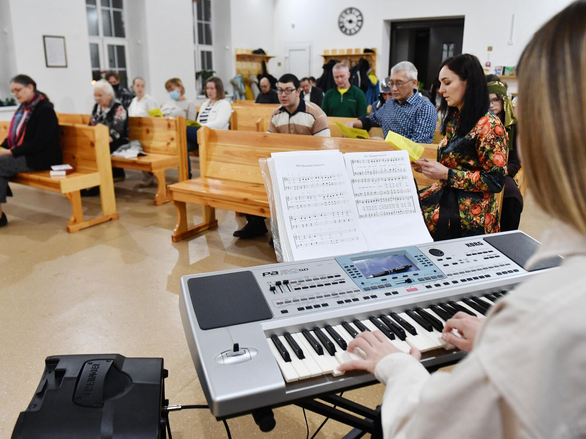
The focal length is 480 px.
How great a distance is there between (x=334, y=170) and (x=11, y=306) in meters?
2.15

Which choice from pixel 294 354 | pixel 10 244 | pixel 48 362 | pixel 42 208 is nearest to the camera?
pixel 294 354

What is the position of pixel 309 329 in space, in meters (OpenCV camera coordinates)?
(0.04, 0.24, 1.06)

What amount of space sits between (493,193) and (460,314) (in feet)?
3.76

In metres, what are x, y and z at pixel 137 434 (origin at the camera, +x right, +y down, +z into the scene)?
(-0.33, 0.45, 1.00)

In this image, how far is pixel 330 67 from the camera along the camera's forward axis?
9114 mm

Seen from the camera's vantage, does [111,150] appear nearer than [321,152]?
No

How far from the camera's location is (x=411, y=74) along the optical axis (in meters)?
3.23

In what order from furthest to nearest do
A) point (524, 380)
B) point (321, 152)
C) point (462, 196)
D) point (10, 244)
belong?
point (10, 244) → point (462, 196) → point (321, 152) → point (524, 380)

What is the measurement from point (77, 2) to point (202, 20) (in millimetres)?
3265

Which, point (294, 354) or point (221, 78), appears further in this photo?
point (221, 78)

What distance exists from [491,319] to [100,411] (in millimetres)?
860

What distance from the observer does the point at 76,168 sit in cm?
435

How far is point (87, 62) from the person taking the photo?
7.15 meters

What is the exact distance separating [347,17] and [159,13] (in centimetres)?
402

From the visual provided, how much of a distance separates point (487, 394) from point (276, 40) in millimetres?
11432

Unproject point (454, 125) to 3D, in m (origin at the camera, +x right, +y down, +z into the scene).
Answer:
(0.66, -0.38, 1.94)

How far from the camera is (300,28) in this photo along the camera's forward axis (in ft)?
35.1

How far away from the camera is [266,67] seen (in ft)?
36.0

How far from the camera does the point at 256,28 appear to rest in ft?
34.6

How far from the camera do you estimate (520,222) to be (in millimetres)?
4222

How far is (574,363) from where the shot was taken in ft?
1.56

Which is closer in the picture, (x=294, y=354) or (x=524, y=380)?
(x=524, y=380)
